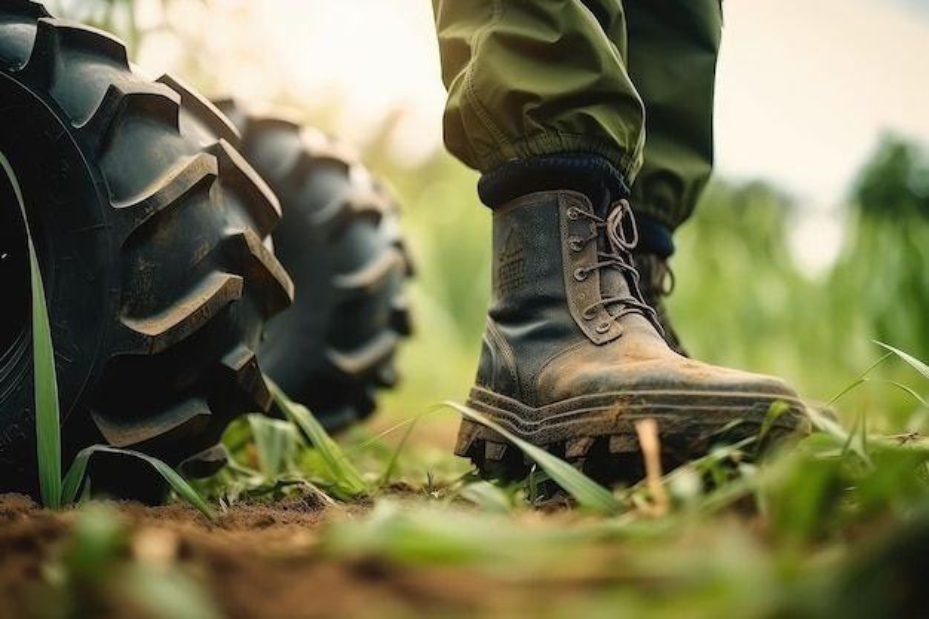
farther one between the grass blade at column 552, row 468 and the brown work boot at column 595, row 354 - the brown work boot
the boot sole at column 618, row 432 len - 0.3m
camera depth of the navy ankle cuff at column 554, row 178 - 1.3m
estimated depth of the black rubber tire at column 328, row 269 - 1.9m
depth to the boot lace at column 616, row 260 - 1.3m
